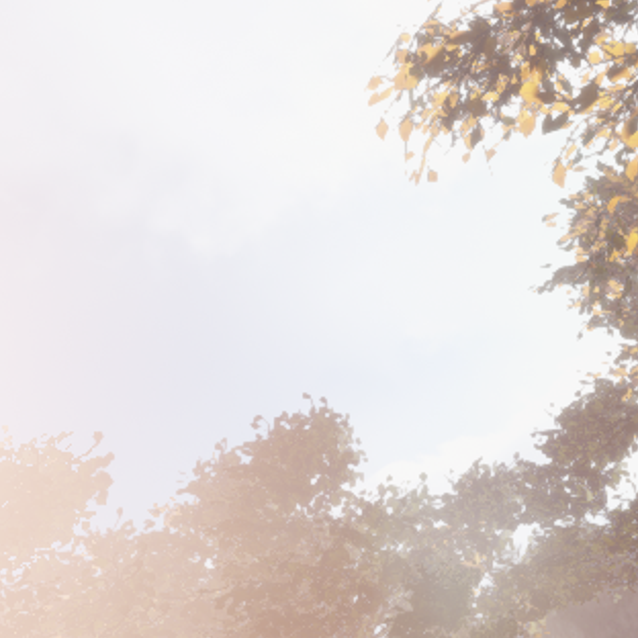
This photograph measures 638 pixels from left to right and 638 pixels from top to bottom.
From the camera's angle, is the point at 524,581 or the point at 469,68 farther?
the point at 524,581

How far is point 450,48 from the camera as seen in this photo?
23.8 m

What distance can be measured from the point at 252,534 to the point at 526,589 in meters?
21.7

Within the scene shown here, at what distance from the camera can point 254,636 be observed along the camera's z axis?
4339 cm

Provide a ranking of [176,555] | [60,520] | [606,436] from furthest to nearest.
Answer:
1. [176,555]
2. [60,520]
3. [606,436]

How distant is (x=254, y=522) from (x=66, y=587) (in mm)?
32140

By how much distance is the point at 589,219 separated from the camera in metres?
52.7

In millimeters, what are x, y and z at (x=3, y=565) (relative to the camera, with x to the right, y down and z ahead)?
(-23730, 18809, 52974)

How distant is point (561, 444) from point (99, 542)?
54.4m

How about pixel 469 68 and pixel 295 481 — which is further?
pixel 295 481

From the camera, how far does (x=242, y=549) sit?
178 feet

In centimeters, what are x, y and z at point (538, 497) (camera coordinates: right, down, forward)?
(1799, 1446, 5153)

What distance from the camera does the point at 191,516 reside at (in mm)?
69104

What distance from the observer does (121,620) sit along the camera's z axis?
51.5m

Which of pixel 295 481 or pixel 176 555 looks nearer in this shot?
pixel 295 481

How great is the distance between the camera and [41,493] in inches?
2212

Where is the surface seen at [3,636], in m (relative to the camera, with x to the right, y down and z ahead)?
(-21.19, 21.69, 47.38)

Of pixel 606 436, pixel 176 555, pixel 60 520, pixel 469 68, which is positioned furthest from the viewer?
pixel 176 555

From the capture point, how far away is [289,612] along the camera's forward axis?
145 ft

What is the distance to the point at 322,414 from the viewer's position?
5210 cm

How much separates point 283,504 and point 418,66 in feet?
117

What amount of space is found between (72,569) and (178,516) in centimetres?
1858

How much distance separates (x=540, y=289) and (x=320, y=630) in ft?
100
